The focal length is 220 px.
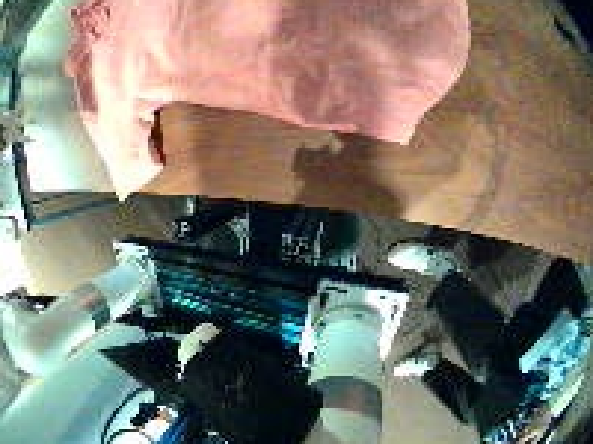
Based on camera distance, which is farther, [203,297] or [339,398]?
[203,297]

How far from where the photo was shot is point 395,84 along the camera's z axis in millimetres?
187

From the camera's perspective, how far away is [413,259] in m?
0.903

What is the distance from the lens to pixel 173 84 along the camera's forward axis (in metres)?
0.218

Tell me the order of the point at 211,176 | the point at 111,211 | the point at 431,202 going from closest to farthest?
the point at 431,202 < the point at 211,176 < the point at 111,211

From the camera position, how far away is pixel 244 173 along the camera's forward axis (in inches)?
10.20

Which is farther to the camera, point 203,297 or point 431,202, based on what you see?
point 203,297

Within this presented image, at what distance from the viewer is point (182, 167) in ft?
0.896

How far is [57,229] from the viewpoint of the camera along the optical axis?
167.8cm

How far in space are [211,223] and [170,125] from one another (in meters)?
0.298

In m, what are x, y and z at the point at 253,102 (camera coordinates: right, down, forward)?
(-0.038, -0.124, 0.214)

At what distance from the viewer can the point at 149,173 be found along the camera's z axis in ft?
0.921

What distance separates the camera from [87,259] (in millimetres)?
1624

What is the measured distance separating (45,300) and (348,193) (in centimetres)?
59.9

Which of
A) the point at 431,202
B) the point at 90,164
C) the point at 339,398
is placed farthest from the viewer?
the point at 90,164

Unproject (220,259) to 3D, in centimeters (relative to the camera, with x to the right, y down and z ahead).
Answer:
(-13.0, 6.5, 37.4)

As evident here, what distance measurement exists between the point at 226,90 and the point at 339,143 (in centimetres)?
13.0

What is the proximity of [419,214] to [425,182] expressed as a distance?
3.3 centimetres

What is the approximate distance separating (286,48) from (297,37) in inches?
0.76

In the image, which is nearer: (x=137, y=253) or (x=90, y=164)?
(x=90, y=164)

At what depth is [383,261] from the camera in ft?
3.381

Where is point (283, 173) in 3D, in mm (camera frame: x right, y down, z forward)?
(-13, -54, 250)

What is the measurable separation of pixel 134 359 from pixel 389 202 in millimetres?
518
